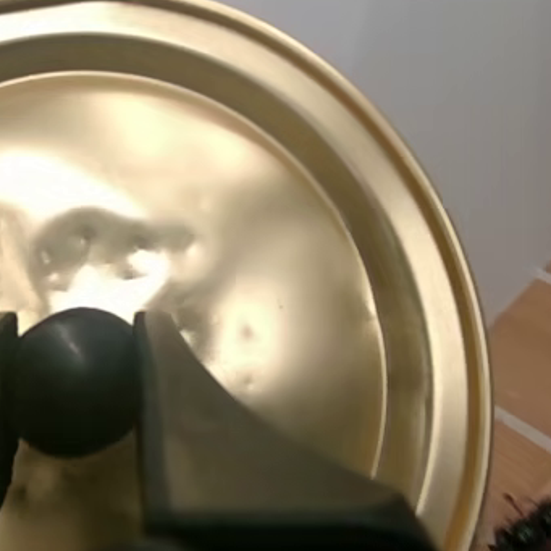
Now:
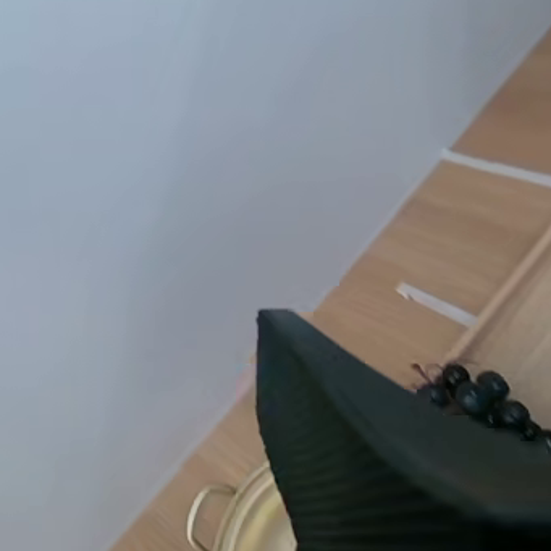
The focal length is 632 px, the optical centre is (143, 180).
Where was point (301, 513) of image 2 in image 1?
on the gripper
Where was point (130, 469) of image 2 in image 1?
out of view
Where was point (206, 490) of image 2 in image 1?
out of view
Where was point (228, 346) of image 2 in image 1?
hidden
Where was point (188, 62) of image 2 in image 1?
hidden
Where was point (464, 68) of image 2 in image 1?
out of view
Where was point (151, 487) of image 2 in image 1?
out of view
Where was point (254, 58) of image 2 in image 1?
hidden
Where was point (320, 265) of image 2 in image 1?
hidden
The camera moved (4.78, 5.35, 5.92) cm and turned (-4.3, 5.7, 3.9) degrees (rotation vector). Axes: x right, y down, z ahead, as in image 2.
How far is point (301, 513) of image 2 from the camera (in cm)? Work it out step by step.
In image 1: it moves with the camera, so can't triangulate
Estimated depth ≈ 9.1 cm
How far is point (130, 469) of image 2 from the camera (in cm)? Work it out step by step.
In image 1: out of view, so can't triangulate
Estimated depth ≈ 57.2 cm
